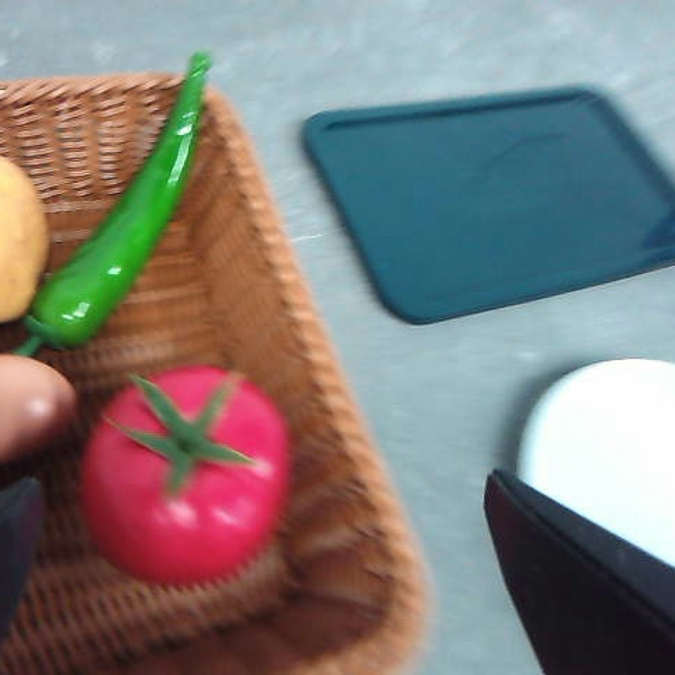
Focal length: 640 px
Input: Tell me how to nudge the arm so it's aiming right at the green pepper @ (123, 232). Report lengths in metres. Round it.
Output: That's 0.07 meters to the left and 0.01 meters up.
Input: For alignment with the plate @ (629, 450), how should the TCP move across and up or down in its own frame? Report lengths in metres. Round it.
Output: To center the plate @ (629, 450) on the tool axis, the gripper moves 0.20 meters to the right and 0.11 meters down.
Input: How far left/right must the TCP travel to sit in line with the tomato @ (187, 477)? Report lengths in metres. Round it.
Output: That's 0.03 meters to the left.
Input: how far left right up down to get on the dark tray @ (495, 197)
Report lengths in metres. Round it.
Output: Jog 0.15 meters to the right and 0.01 meters up.
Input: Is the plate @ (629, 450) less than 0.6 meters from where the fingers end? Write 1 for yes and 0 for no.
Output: 1
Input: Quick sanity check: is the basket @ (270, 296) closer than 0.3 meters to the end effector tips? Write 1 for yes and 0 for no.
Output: 1
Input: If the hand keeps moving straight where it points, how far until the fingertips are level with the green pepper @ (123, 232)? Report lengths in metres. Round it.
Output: Around 0.20 meters forward.
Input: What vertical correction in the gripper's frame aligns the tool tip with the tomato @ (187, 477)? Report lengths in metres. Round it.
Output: The gripper's vertical error to the tomato @ (187, 477), expressed in its own frame, is 0.05 meters down.
